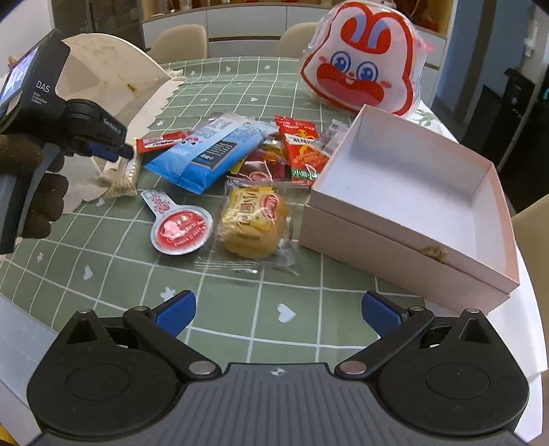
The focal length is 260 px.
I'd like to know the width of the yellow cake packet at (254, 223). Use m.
0.058 meters
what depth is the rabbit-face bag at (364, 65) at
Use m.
0.325 meters
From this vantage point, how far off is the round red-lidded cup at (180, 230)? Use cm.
22.5 centimeters
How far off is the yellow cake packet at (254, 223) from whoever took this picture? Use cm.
20.6 centimeters
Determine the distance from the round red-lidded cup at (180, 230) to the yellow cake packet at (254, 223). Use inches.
2.9 inches
